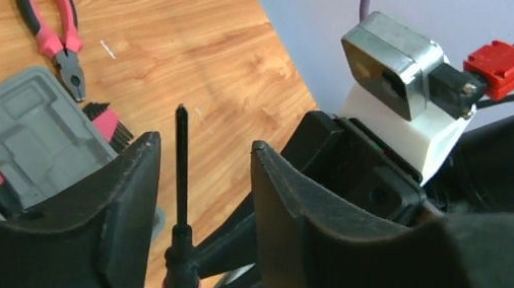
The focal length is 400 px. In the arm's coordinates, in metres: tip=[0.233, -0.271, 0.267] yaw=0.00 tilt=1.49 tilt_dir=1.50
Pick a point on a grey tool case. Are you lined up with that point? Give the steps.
Grey tool case: pixel (26, 123)
Where the gripper would land, going straight down: (1, 252)
Offset right in the image ≈ -0.013 m (measured in the arm's xy plane; from this camera angle, the point appears right of the landing spot)
Offset up in the image ≈ 0.109 m
Image right, in the arm's axes = (cos(yaw), sin(yaw)) = (cos(0.00), sin(0.00)) = (1.000, 0.000)
Image up, in the arm's axes = (-sin(yaw), cos(yaw)) = (0.000, 1.000)
Move = offset right × image right + offset up × image up = -0.013 × (1.000, 0.000) + 0.109 × (0.000, 1.000) = (-0.013, 0.109) m
New position = tip + move = (0.233, -0.271) + (-0.013, 0.109) = (0.220, -0.162) m
Length of the move = √((-0.013)² + 0.109²) = 0.110 m
Lined up (within 0.02 m)? 0.110 ≥ 0.02, so no
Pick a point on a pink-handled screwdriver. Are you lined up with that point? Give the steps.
Pink-handled screwdriver: pixel (182, 287)
Where the gripper would land, going straight down: (1, 252)
Offset right in the image ≈ 0.032 m
Offset up in the image ≈ -0.040 m
Image right, in the arm's axes = (cos(yaw), sin(yaw)) = (cos(0.00), sin(0.00)) = (1.000, 0.000)
Image up, in the arm's axes = (-sin(yaw), cos(yaw)) = (0.000, 1.000)
Move = offset right × image right + offset up × image up = 0.032 × (1.000, 0.000) + (-0.040) × (0.000, 1.000) = (0.032, -0.040) m
New position = tip + move = (0.233, -0.271) + (0.032, -0.040) = (0.265, -0.311) m
Length of the move = √(0.032² + (-0.040)²) = 0.051 m
Lined up (within 0.02 m)? 0.051 ≥ 0.02, so no
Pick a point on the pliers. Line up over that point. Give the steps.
Pliers: pixel (62, 49)
Where the gripper would land, going straight down: (1, 252)
Offset right in the image ≈ -0.004 m
Offset up in the image ≈ 0.195 m
Image right, in the arm's axes = (cos(yaw), sin(yaw)) = (cos(0.00), sin(0.00)) = (1.000, 0.000)
Image up, in the arm's axes = (-sin(yaw), cos(yaw)) = (0.000, 1.000)
Move = offset right × image right + offset up × image up = -0.004 × (1.000, 0.000) + 0.195 × (0.000, 1.000) = (-0.004, 0.195) m
New position = tip + move = (0.233, -0.271) + (-0.004, 0.195) = (0.229, -0.076) m
Length of the move = √((-0.004)² + 0.195²) = 0.195 m
Lined up before moving (within 0.02 m)? 0.195 ≥ 0.02, so no
